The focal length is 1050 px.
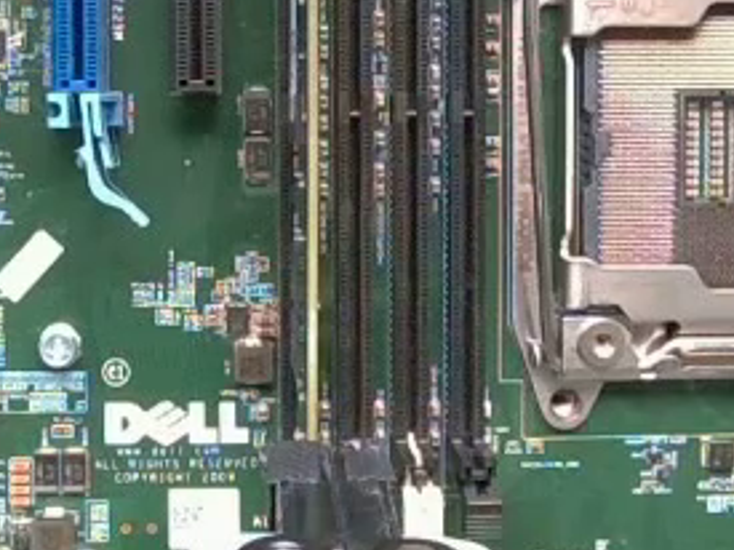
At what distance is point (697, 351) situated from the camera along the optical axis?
0.204 meters

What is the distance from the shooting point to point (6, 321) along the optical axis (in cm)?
19.3

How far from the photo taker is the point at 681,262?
0.662 feet

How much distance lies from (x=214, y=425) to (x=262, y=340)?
0.061 feet

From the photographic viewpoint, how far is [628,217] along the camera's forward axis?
0.200 metres

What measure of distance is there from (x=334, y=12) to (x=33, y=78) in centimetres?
5.7

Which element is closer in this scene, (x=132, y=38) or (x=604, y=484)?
(x=132, y=38)

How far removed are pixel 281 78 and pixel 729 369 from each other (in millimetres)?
99

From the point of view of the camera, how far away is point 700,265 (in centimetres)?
20.2

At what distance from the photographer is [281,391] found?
19.8 cm

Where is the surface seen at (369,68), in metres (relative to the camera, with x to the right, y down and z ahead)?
(0.000, -0.038, 0.191)

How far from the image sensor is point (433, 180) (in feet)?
0.641

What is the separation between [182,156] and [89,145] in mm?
21

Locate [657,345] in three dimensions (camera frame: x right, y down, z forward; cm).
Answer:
(5.3, 1.3, 20.3)

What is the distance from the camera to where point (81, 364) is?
0.642 ft

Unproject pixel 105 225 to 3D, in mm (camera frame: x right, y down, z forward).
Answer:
(-49, -9, 192)

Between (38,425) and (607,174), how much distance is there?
116mm

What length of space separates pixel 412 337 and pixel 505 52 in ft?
0.183

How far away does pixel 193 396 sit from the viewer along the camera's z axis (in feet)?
0.653
